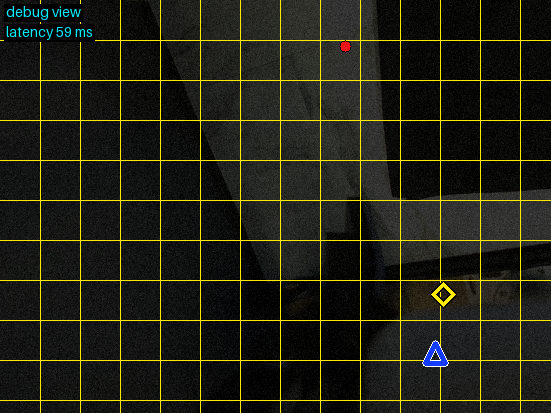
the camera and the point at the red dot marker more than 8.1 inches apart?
yes

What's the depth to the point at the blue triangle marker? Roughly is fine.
3 inches

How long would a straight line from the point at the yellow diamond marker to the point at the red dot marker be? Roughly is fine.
14 inches

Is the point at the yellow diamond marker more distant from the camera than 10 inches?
yes

